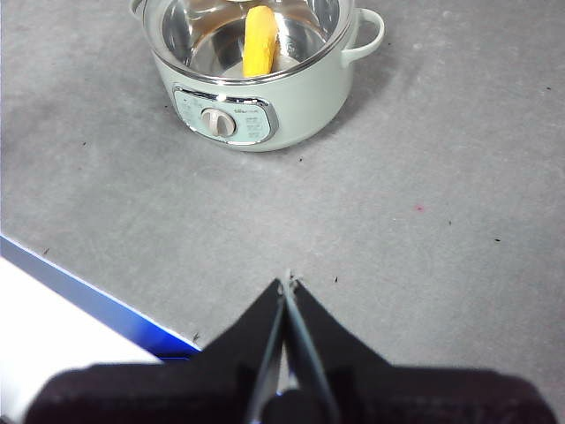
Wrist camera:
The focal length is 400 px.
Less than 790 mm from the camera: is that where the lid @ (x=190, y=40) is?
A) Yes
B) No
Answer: A) Yes
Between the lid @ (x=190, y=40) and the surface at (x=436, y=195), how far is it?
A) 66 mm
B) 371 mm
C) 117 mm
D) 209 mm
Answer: B) 371 mm
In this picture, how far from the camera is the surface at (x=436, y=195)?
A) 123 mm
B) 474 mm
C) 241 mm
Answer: B) 474 mm
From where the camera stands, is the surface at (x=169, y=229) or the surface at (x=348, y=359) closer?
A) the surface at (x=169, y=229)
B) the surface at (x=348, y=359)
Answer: B) the surface at (x=348, y=359)
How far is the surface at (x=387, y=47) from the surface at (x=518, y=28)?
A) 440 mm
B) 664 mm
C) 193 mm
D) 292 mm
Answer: C) 193 mm
